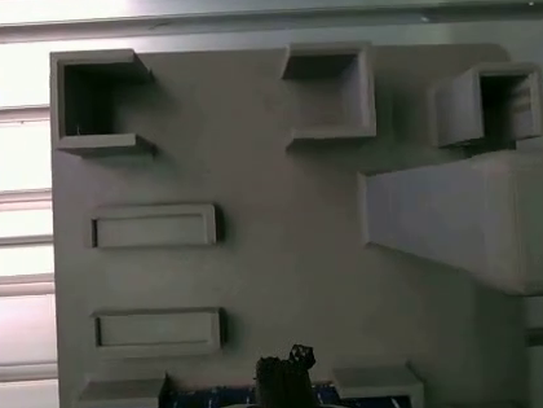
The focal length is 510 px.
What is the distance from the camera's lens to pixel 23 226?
0.234m

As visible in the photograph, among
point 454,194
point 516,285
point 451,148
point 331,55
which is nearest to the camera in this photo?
point 516,285

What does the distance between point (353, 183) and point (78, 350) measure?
0.146m

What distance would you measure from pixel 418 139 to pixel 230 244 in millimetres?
99

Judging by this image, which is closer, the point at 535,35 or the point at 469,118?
the point at 469,118

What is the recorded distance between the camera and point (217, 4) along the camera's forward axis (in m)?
0.237

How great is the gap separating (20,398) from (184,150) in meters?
0.137

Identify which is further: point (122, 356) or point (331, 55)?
point (122, 356)

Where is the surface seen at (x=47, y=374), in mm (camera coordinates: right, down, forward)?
(-104, 79, 237)

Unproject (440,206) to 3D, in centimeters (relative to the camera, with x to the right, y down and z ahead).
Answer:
(4.6, 0.1, 14.3)

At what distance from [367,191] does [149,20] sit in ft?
0.423

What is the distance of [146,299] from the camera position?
0.232 m

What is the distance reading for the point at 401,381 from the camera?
0.220m

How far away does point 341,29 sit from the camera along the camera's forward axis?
9.53 inches

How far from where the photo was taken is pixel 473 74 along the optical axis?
0.201 metres

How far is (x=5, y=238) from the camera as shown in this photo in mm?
234

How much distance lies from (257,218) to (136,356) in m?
0.080

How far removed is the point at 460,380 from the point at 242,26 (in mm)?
193

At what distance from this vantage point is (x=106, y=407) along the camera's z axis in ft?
0.686

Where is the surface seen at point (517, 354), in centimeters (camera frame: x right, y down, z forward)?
(11.4, 7.0, 24.5)

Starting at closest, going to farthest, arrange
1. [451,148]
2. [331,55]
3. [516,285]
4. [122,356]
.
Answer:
[516,285], [331,55], [122,356], [451,148]

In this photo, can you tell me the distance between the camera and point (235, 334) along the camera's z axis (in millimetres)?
235

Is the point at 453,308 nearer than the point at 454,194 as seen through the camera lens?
No
